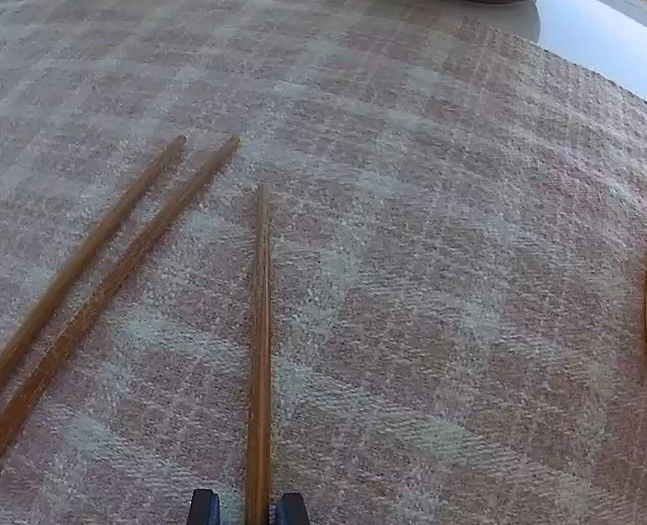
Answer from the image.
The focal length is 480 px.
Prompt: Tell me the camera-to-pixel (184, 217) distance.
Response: 0.163 m

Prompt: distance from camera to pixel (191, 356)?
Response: 0.137 m

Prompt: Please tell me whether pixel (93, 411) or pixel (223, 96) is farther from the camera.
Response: pixel (223, 96)

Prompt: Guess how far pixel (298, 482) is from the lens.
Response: 0.119 m

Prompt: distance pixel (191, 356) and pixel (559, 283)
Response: 0.126 m

